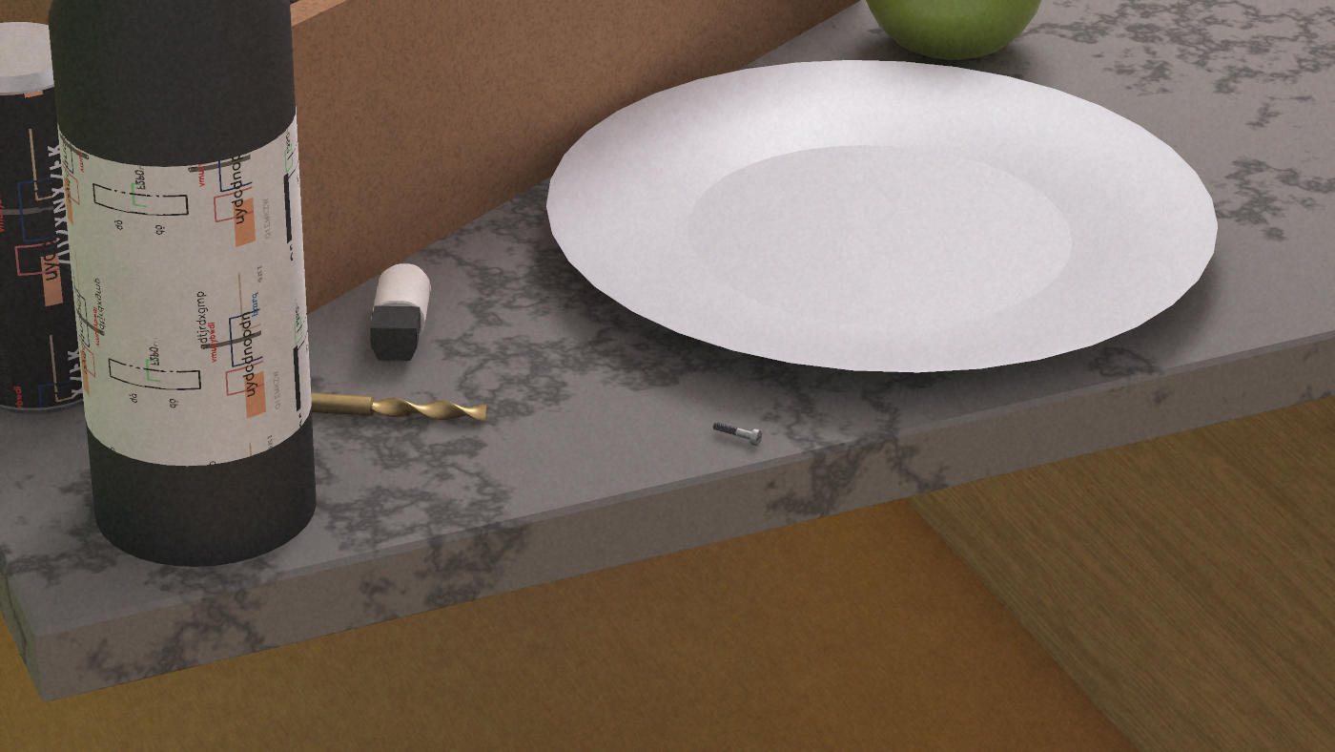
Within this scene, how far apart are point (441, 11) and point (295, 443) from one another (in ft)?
0.745

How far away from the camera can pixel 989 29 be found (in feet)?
4.605

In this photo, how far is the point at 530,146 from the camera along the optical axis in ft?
4.326

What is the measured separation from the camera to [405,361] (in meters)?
1.206

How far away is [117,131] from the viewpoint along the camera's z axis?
3.306ft

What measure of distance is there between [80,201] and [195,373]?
6.7 cm

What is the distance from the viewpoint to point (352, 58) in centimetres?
120.8

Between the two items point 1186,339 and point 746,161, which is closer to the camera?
point 1186,339

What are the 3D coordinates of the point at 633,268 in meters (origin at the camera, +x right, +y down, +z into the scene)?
(-0.013, -0.041, 1.243)

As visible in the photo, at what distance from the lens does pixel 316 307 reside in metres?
1.238

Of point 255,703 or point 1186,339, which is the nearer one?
point 1186,339

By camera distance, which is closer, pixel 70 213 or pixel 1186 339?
pixel 70 213

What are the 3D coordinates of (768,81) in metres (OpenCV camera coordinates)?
(0.043, -0.125, 1.382)

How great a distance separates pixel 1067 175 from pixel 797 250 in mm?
127

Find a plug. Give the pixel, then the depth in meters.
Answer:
[399, 312], 1.206 meters

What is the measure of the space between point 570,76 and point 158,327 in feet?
1.076

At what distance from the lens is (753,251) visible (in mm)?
1274

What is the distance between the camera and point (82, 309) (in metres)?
1.058
